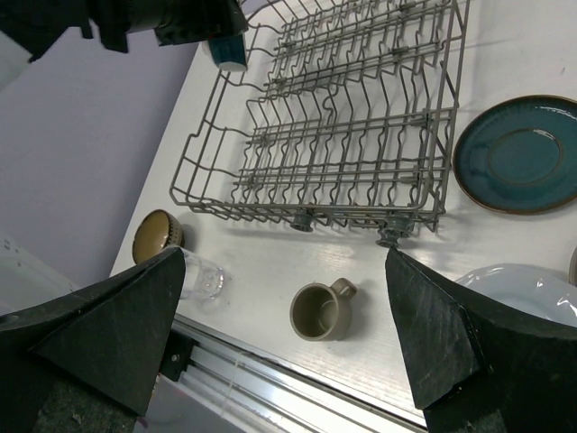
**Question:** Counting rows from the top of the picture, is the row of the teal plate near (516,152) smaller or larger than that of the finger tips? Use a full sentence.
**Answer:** The row number is smaller for the teal plate near (516,152).

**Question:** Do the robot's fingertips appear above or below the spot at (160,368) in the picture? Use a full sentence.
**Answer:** The robot's fingertips appear above the spot at (160,368) in the picture.

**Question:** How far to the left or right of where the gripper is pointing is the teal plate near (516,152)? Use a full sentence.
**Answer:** For the fingers to line up with the teal plate near (516,152), the hand should shift 24.8 centimetres to the right.

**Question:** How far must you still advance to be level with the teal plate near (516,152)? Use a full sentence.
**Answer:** To be level with the teal plate near (516,152), the gripper must still advance 22.3 centimetres.

